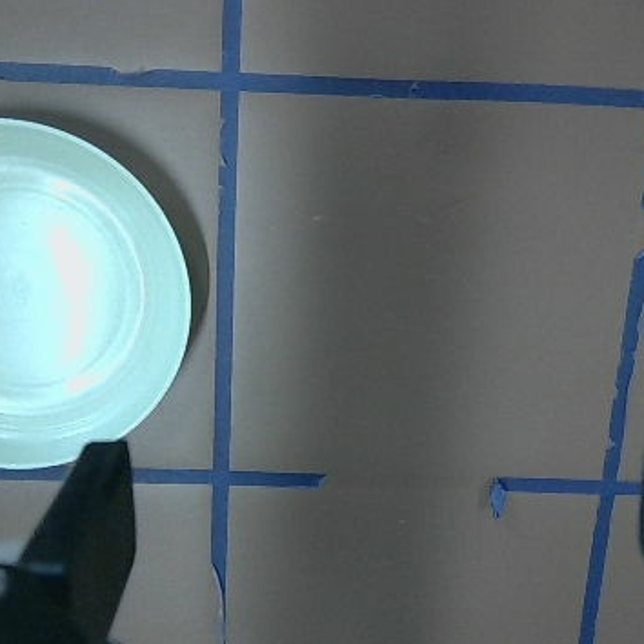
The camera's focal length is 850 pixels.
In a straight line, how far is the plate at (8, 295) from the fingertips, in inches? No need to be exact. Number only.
15

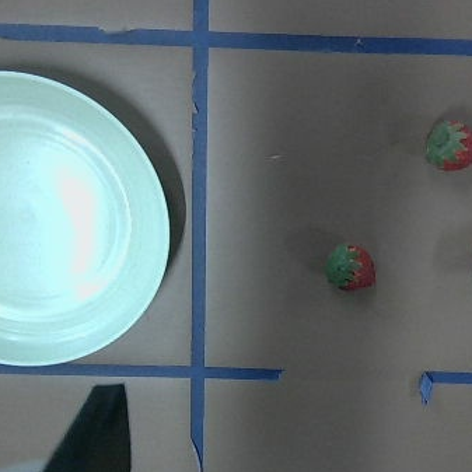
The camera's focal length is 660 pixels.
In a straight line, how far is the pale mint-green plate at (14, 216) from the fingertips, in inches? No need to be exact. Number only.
13

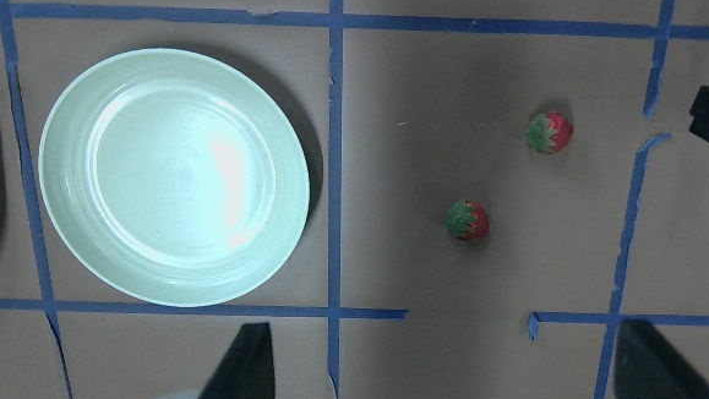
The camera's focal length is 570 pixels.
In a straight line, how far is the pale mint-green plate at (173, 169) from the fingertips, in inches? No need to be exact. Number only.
13

